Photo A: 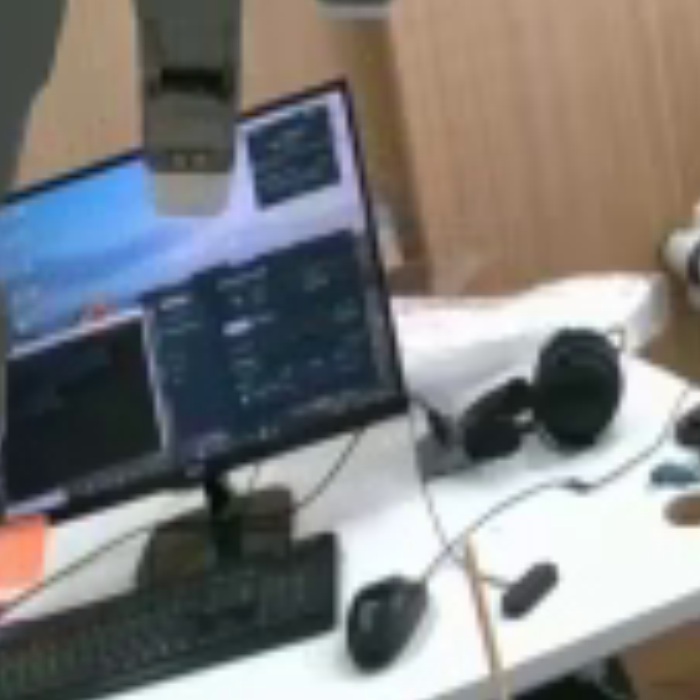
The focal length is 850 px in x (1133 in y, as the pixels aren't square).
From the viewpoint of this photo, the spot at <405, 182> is 2.71 m away.
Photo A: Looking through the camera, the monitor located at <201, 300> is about 1.05 m away.
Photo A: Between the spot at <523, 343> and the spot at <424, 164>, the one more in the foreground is the spot at <523, 343>.
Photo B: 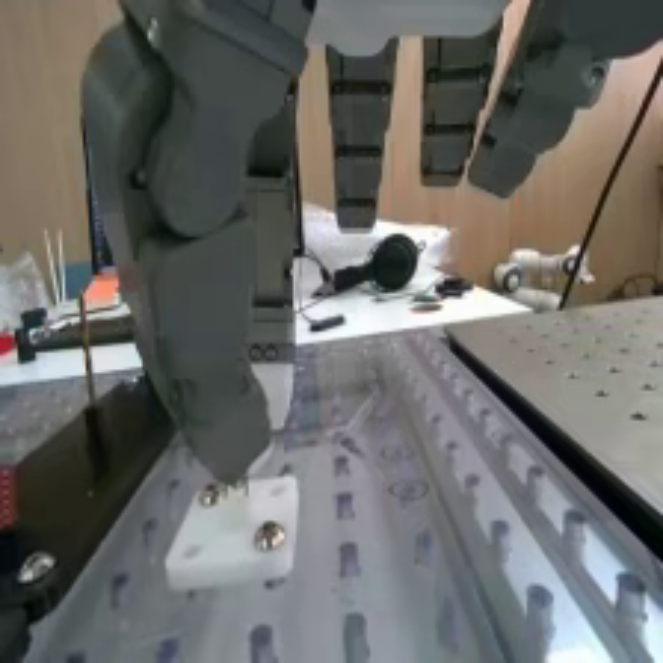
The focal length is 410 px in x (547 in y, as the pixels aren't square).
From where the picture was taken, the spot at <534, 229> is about 2.64 m away.
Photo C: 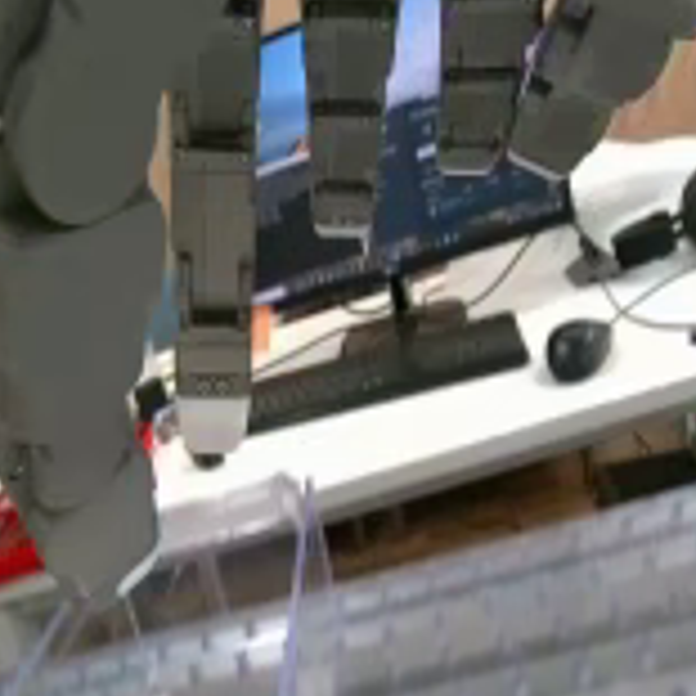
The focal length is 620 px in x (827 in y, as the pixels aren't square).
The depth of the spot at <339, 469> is 0.63 m.
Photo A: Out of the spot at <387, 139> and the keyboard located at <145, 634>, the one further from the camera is the spot at <387, 139>.
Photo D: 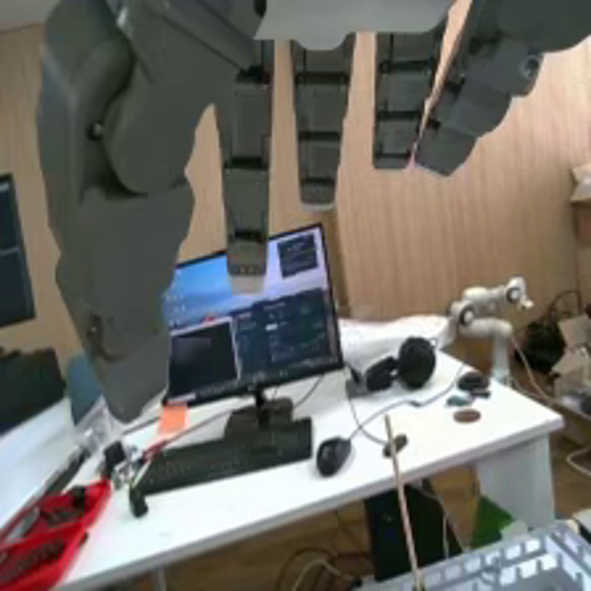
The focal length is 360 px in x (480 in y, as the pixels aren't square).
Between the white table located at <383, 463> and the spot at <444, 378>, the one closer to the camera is the white table located at <383, 463>.
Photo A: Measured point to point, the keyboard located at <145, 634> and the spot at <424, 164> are 1.86 m apart.
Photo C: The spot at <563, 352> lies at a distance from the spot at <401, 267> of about 0.33 m.
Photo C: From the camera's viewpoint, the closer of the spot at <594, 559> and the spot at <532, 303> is the spot at <594, 559>.
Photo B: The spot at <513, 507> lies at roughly 0.14 m from the camera.
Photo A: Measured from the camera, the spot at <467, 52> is 2.57 m away.
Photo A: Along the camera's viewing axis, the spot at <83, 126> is 2.63 m out.
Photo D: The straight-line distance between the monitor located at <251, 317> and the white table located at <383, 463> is 0.48 m.
